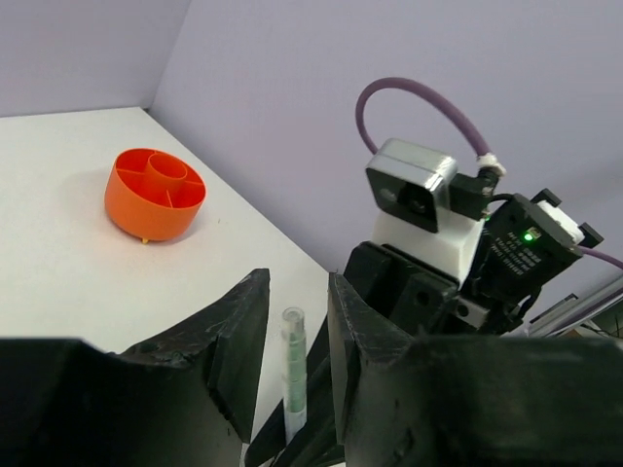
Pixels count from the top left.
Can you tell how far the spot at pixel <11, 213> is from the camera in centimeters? 53.5cm
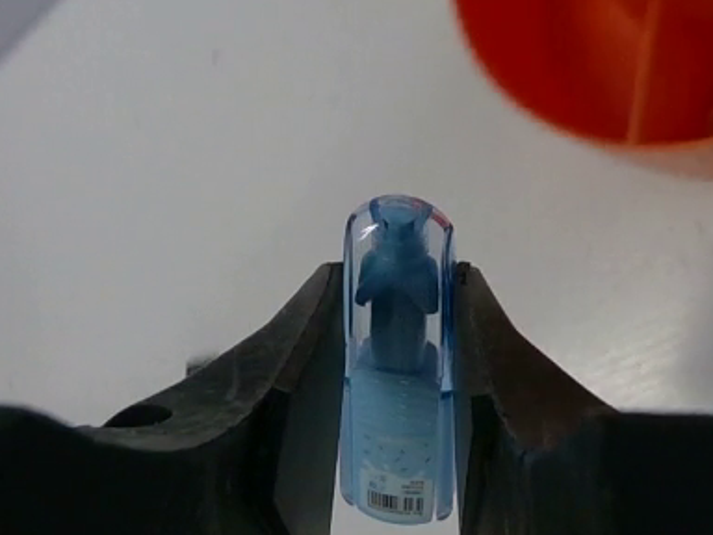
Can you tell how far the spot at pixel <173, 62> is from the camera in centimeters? 47.8cm
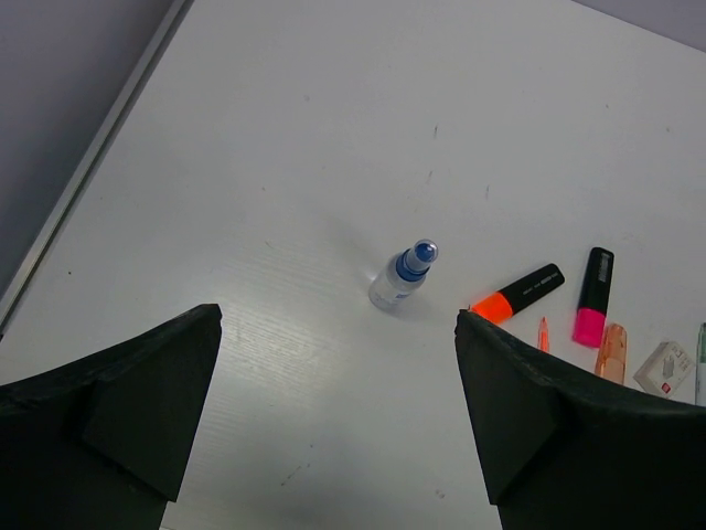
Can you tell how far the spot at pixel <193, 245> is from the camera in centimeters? 39.5cm
